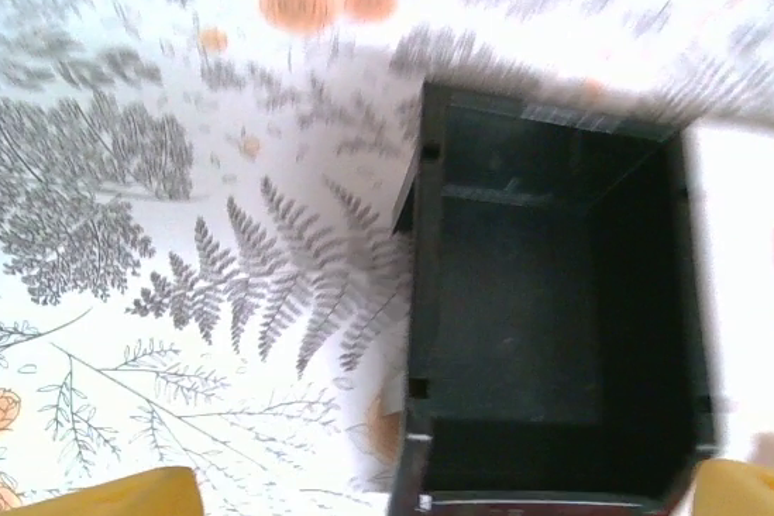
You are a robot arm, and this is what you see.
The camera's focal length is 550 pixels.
From the viewpoint of this photo, the black bin at pixel (544,301) is 0.285 m away.
To line up with the black bin at pixel (544,301), the gripper must shift right.
